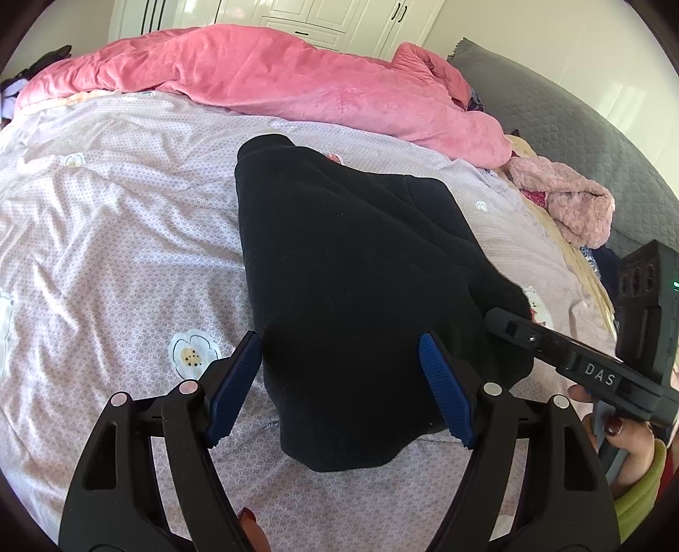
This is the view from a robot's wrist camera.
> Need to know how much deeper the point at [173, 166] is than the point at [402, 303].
around 7.9 centimeters
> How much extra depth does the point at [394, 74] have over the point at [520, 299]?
around 21.0 centimeters
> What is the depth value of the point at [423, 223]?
around 19.8 centimeters
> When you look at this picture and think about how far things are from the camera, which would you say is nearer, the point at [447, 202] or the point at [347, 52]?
the point at [447, 202]
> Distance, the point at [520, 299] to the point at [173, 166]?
around 34.0 centimeters
